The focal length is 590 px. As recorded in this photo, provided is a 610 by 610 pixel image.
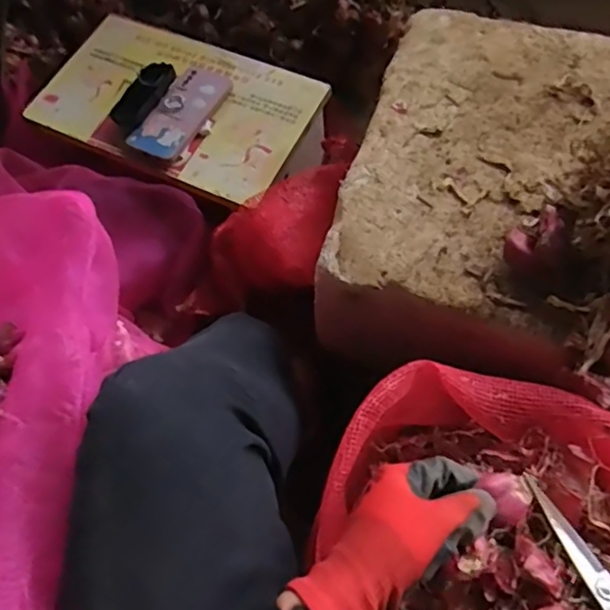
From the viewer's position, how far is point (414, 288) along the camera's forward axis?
1.858ft

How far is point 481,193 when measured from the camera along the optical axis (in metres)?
0.599

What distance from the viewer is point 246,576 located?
0.352m

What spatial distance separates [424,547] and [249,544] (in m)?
0.108

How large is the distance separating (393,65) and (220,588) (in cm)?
58.5

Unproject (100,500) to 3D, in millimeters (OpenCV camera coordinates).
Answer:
(-118, 113, 340)

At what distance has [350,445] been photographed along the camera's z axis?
434 millimetres

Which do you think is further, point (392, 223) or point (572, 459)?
point (392, 223)

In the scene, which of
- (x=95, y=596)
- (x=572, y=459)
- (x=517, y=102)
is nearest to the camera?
(x=95, y=596)

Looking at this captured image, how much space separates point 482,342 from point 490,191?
155mm

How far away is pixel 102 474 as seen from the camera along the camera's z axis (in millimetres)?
345

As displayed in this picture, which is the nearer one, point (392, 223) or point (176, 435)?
point (176, 435)

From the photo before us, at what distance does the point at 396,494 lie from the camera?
1.230 ft

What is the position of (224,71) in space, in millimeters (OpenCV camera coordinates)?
(-117, -342, 863)

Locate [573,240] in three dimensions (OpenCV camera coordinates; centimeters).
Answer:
(23.8, -5.7, 52.4)

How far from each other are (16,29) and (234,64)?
0.396 meters

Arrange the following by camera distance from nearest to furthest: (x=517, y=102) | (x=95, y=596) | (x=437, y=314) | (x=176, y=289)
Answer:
(x=95, y=596) < (x=437, y=314) < (x=517, y=102) < (x=176, y=289)

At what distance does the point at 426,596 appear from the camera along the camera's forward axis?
488 millimetres

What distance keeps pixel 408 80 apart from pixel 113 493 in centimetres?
54.5

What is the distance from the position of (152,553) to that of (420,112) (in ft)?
1.720

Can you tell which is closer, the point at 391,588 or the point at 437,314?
the point at 391,588

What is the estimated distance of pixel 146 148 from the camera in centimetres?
80.0

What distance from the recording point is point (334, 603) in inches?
12.47
